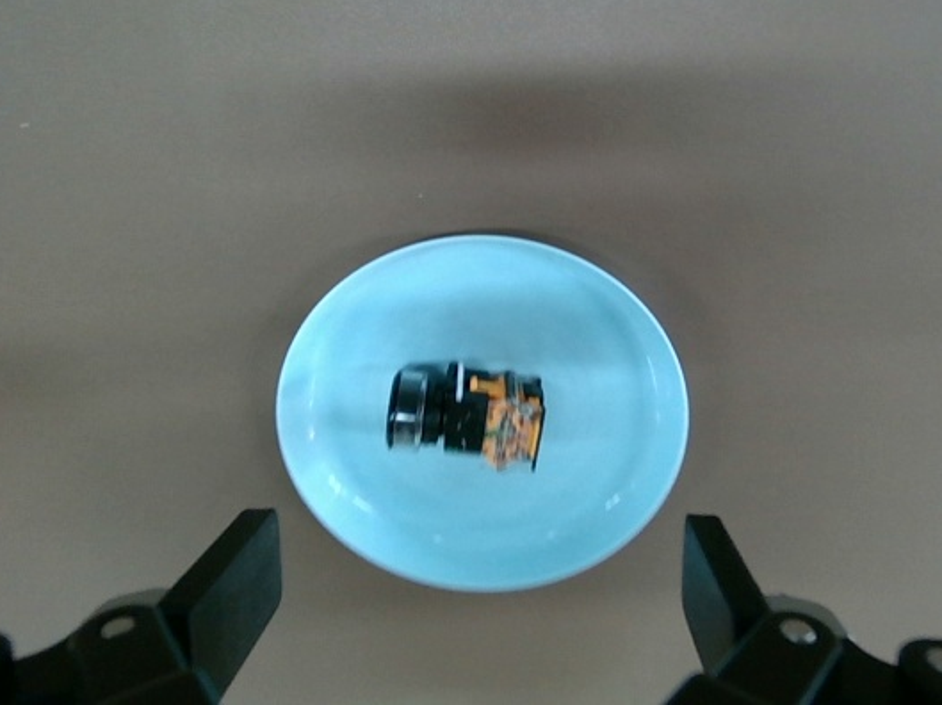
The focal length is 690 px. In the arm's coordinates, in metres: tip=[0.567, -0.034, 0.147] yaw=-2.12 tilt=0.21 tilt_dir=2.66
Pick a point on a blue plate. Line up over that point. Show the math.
Blue plate: at (490, 303)
Spot straight below the gripper: (499, 308)
Offset right in the picture ~ -0.004 m
Offset up in the picture ~ 0.002 m
Picture right, in the arm's axes = (cos(yaw), sin(yaw)) = (cos(-2.12), sin(-2.12)) = (-0.522, -0.853)
Picture up, in the arm's axes = (-sin(yaw), cos(yaw)) = (0.853, -0.522)
Move = offset right * picture right + offset up * picture up = -0.004 * (-0.522, -0.853) + 0.002 * (0.853, -0.522) = (0.004, 0.002) m
Goal = tip + move = (0.567, -0.034) + (0.004, 0.002) = (0.571, -0.032) m
Distance to move = sqrt(0.004**2 + 0.002**2) = 0.004 m
Lined up already (within 0.02 m)? 0.004 < 0.02, so yes
